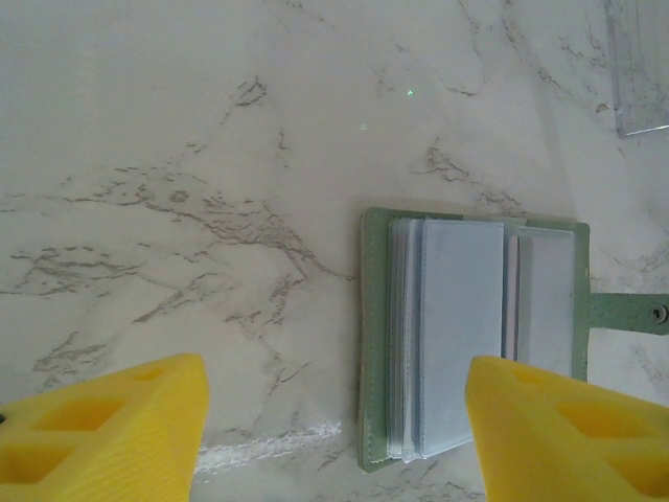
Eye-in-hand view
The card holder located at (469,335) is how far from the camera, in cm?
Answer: The camera is 17 cm from the card holder located at (469,335).
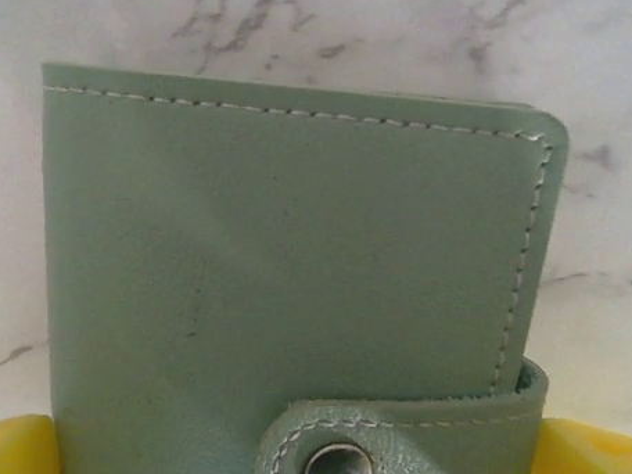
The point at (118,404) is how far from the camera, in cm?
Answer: The camera is 8 cm from the point at (118,404).
